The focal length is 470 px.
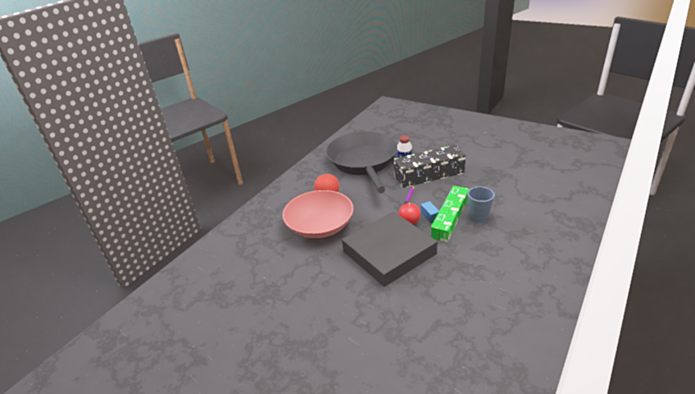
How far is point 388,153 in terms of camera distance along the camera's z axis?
1597mm

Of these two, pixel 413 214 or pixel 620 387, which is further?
pixel 620 387

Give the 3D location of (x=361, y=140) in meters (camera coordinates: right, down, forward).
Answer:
(0.051, -0.199, 1.662)

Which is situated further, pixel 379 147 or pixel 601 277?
pixel 379 147

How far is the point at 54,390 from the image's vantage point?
37.45 inches

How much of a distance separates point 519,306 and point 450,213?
311 millimetres

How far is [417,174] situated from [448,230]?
27.4 cm

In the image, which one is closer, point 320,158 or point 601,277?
point 601,277

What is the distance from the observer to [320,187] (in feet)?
4.522

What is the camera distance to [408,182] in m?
1.426

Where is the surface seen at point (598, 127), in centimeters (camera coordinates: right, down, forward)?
(117.3, -32.3, 218.6)

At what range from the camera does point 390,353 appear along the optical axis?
95.7cm

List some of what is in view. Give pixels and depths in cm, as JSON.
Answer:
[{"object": "box", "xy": [429, 166], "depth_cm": 141.5}, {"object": "pan", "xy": [362, 154], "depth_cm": 160.9}, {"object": "bottle", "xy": [404, 147], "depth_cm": 149.3}]

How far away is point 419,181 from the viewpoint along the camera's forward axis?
1.436 meters

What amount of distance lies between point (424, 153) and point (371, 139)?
0.845ft

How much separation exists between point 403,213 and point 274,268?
371 millimetres

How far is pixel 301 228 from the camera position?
130.3 cm

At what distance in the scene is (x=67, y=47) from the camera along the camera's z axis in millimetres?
1739
